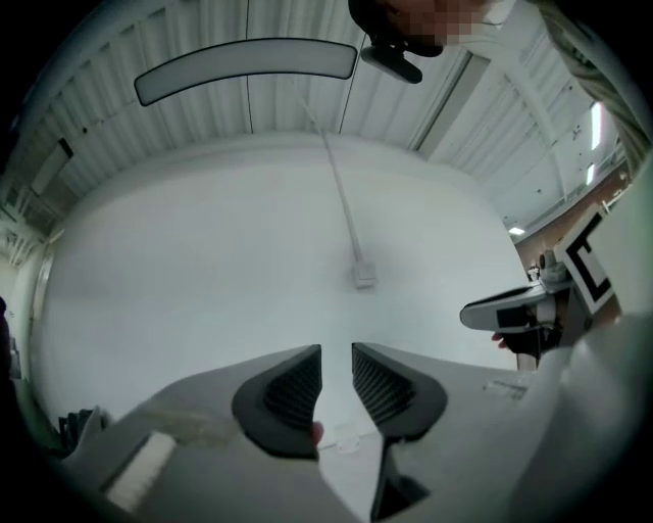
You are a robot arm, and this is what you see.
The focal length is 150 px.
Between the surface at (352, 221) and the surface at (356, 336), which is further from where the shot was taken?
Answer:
My answer is the surface at (352, 221).
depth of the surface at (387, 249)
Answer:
Looks like 653mm.
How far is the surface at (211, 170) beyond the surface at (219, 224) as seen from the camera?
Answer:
Just about 115mm.
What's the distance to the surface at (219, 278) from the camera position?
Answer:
The depth is 479mm.
